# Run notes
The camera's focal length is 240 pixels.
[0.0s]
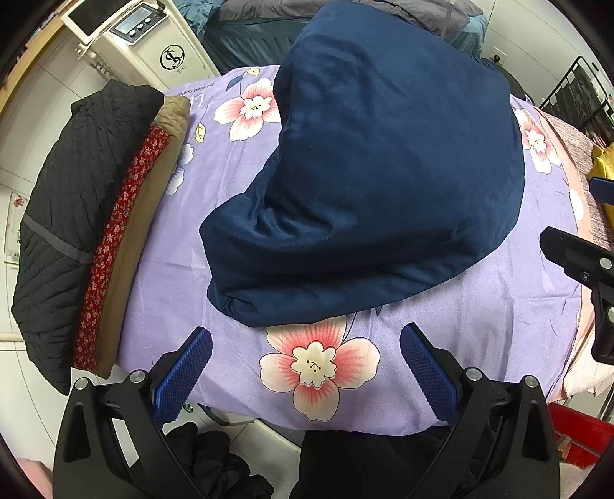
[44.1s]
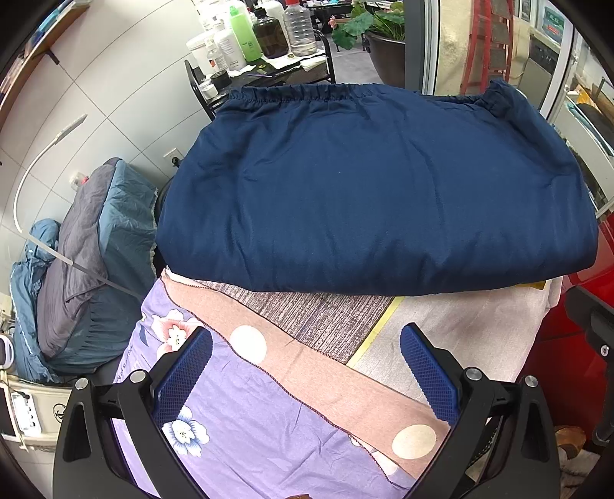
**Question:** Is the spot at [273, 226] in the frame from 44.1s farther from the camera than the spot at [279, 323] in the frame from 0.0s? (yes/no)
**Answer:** No.

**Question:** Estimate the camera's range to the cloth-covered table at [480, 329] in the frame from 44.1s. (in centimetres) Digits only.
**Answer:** 26.2

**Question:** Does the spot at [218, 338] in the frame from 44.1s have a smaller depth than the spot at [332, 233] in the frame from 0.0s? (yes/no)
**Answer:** No.

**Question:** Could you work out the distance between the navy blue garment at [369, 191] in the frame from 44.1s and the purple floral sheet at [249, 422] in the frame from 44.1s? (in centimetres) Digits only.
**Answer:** 39.1

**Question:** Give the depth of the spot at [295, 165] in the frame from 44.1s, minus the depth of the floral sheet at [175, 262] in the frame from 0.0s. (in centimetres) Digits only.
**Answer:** -11.4

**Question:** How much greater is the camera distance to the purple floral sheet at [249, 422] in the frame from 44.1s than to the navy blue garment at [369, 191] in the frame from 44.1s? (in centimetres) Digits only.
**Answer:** 12.0

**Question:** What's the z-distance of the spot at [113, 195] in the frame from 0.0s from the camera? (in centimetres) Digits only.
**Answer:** 25.8

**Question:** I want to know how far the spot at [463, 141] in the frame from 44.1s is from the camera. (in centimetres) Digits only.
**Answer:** 19.5

